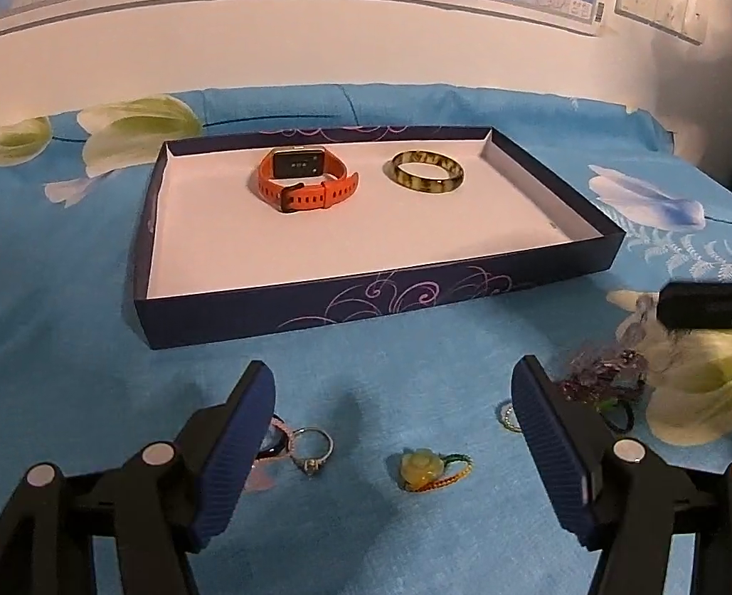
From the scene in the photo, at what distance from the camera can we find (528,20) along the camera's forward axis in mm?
409

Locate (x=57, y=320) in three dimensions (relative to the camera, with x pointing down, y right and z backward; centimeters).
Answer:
(1.7, -16.8, -19.5)

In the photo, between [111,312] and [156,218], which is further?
[156,218]

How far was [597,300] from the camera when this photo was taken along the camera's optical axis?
251mm

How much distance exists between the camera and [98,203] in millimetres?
279

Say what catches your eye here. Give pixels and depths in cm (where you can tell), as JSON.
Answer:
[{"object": "ring", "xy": [314, 445]}, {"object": "tray", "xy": [374, 303], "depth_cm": 21.9}, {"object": "watch", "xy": [306, 178]}]

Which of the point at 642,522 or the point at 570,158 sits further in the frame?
the point at 570,158

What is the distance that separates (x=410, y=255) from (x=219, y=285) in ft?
0.38

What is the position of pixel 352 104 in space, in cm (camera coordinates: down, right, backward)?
(-18.8, -1.5, -39.9)

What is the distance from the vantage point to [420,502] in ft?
0.51

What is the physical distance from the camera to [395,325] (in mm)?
225

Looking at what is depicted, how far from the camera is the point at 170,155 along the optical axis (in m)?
0.31

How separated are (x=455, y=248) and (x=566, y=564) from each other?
0.20 m

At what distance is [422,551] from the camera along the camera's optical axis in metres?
0.14

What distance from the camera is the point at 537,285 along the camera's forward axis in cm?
25.6

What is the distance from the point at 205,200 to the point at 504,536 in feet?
0.91

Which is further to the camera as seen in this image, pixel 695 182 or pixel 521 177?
pixel 695 182

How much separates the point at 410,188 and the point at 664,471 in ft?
0.97
